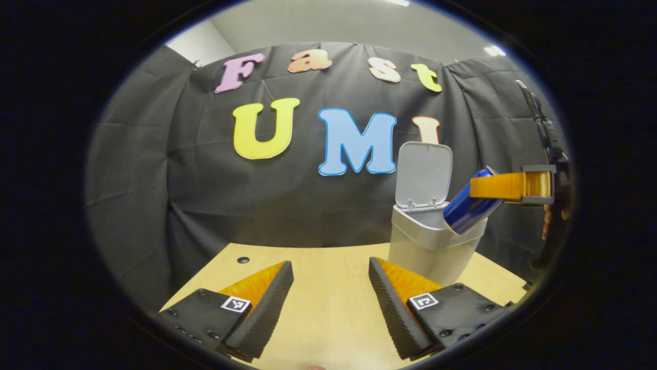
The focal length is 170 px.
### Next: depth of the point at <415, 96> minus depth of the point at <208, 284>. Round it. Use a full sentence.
Subtracting the depth of the point at <208, 284> from that of the point at <415, 96> gives 20 cm.

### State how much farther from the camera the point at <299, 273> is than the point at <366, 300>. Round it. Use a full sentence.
Behind the point at <366, 300>, at a greater camera distance, sits the point at <299, 273>, by 16 cm.

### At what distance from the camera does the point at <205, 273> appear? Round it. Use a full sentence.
The point at <205, 273> appears at a camera distance of 44 cm.

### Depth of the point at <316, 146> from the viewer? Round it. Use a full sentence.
Along the camera's viewing axis, the point at <316, 146> is 62 cm out.

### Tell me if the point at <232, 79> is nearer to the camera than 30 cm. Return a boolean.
false

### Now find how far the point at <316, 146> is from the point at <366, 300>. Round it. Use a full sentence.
The 3D distance between the point at <366, 300> and the point at <316, 146> comes to 64 cm.

